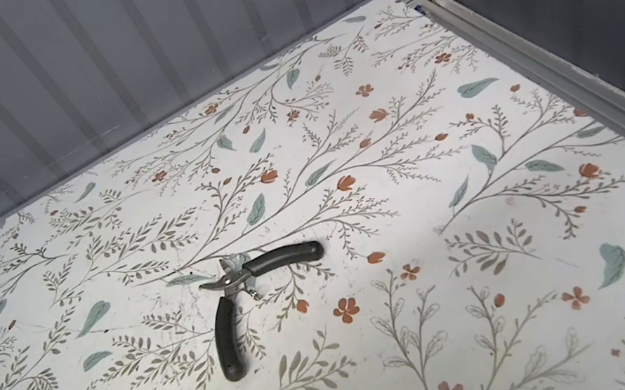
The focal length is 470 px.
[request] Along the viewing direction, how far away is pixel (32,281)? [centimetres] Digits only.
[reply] 43.0
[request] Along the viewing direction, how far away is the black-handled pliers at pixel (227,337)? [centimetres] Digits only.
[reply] 30.2
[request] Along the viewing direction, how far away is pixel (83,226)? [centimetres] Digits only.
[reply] 45.7
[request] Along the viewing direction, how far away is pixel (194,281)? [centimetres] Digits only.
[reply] 35.7
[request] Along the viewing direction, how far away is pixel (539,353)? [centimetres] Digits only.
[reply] 23.6
